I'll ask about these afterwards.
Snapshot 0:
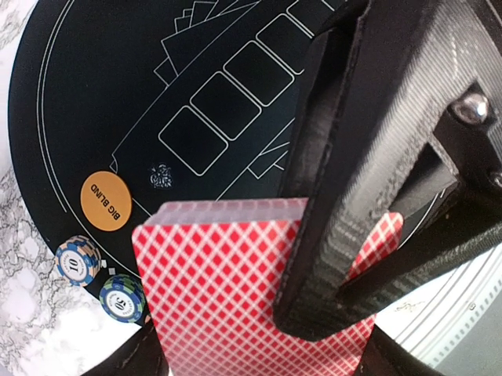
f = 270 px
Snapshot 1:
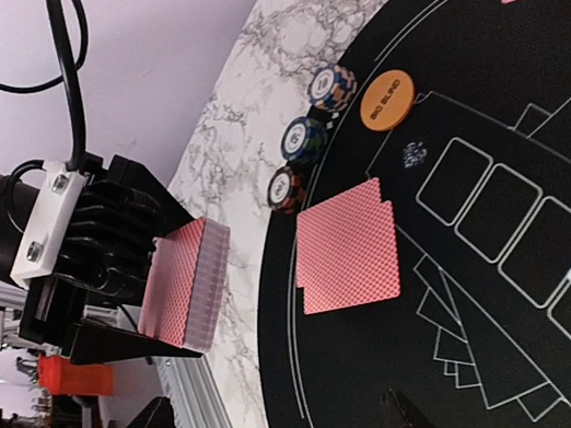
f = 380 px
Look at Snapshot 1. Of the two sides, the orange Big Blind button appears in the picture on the right.
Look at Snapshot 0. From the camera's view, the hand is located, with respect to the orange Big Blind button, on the right.
